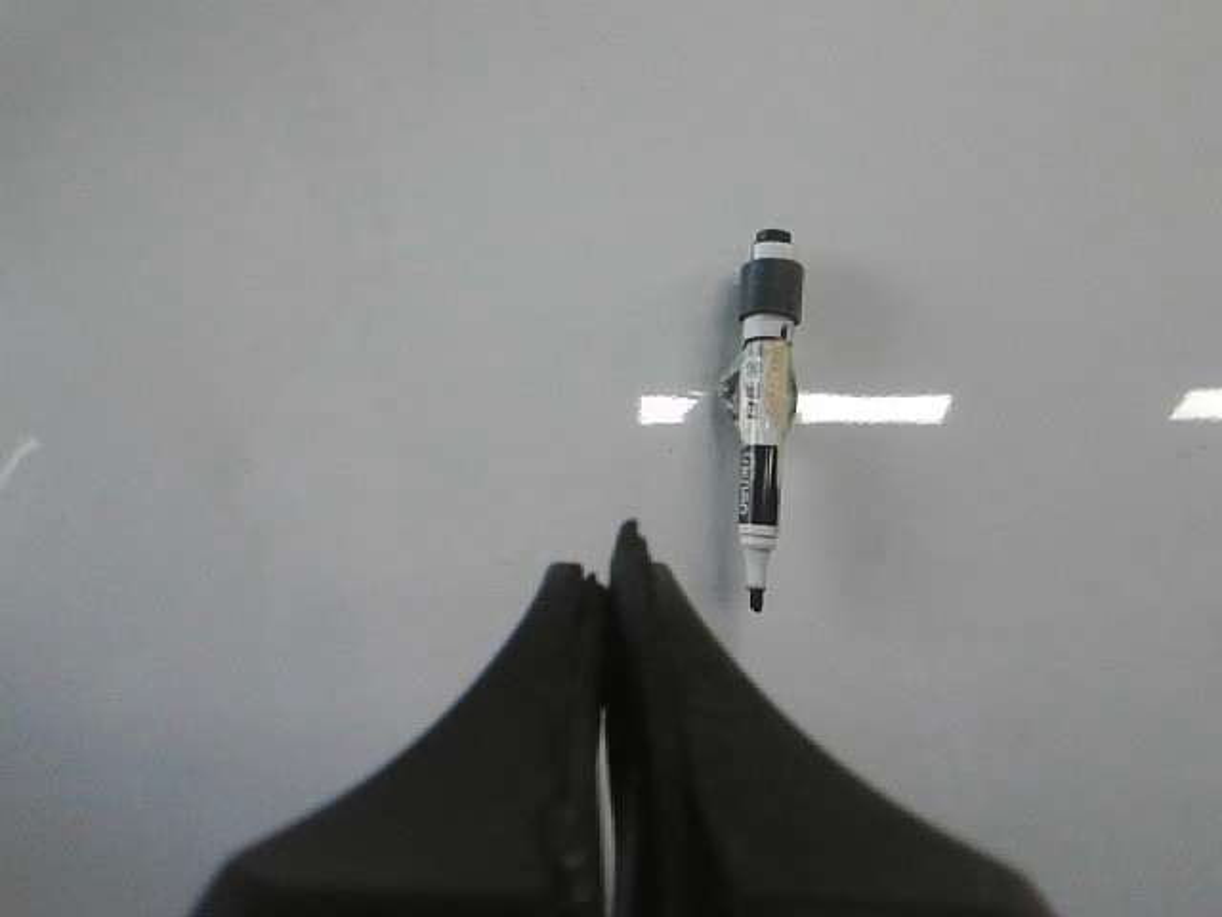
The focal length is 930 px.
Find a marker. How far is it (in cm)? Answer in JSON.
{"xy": [760, 386], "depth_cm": 33.3}
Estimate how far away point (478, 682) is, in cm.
9.1
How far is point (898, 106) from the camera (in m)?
0.370
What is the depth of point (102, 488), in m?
0.350
